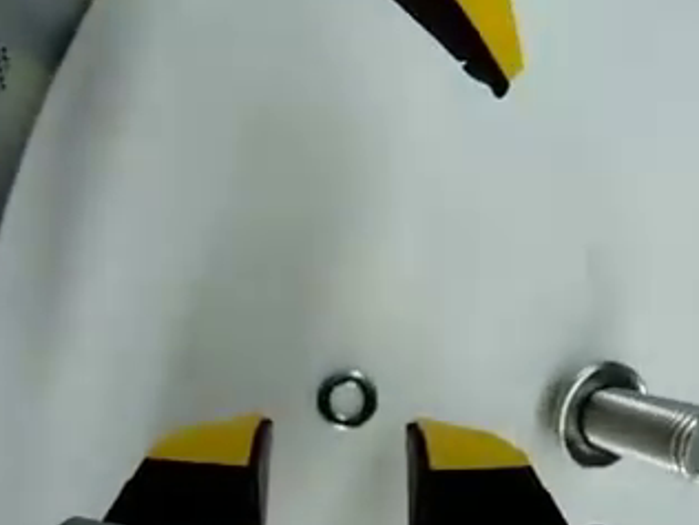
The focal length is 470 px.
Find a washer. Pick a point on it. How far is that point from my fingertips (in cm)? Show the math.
Where the fingertips would meet: pixel (332, 433), depth ≈ 12.5 cm
Washer: pixel (348, 399), depth ≈ 14.3 cm
Ahead = object depth - fingertip depth = 14.3 - 12.5 = 1.8 cm
Right of the fingertips ≈ 0.6 cm
Down from the fingertips ≈ -0.3 cm
Distance = √(ahead² + right² + down²) = √(1.8² + 0.6² + (-0.3)²) = 1.9 cm
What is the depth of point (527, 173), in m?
0.16
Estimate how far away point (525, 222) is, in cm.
15.2
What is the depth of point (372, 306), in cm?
14.9
